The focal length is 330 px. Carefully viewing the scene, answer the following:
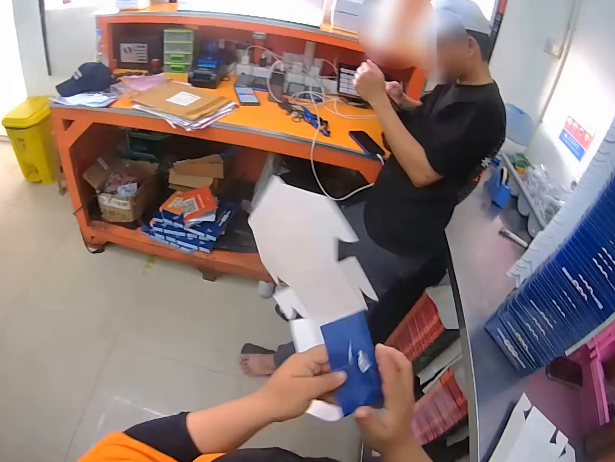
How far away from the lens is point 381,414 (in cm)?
30.8

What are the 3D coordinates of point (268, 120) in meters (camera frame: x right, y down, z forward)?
(-0.134, -0.395, 1.146)

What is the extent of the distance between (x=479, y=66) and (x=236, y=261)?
1.383 m

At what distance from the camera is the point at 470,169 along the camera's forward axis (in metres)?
0.855

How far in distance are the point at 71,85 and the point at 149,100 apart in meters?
0.416

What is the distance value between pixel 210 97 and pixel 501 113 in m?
1.026

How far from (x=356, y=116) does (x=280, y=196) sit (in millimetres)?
999

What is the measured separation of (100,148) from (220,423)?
1.661 m

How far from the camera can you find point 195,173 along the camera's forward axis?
1.743 m

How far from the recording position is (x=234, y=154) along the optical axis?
170.2 centimetres

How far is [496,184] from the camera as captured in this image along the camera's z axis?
1.184 m

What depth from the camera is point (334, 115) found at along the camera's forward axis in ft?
4.095

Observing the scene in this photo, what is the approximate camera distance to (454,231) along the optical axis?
0.925m

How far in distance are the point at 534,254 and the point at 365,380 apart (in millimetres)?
599

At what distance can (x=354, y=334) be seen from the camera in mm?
347

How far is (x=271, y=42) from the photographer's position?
1.401 meters

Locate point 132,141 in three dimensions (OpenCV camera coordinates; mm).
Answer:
(-1017, -531, 1716)

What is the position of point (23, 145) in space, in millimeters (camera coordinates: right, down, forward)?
(-2015, -616, 1685)
